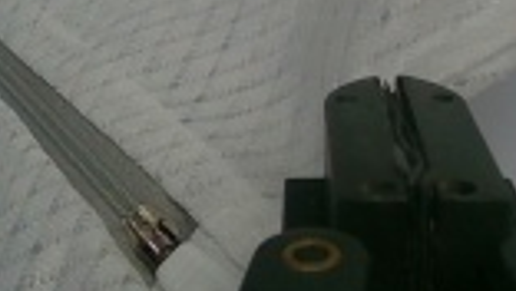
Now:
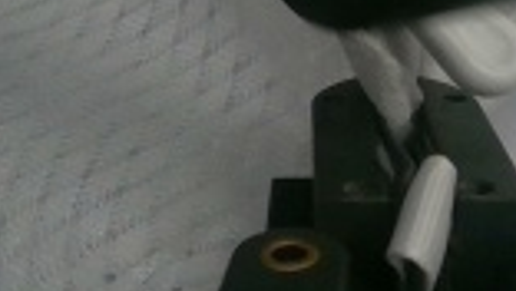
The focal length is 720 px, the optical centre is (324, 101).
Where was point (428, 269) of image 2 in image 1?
moved
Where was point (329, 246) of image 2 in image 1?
on the gripper
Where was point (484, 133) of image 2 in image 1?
on the gripper
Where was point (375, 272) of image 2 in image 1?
on the gripper
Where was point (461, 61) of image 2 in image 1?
moved
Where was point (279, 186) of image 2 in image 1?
on the gripper
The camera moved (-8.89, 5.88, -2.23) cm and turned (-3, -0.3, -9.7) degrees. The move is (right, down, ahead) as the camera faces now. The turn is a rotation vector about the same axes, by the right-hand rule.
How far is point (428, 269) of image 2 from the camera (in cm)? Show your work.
Same point in image 1: it moved, so can't triangulate
Estimated depth ≈ 7.2 cm
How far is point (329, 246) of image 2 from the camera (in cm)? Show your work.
Same point in image 1: it moves with the camera, so can't triangulate
Estimated depth ≈ 7.3 cm
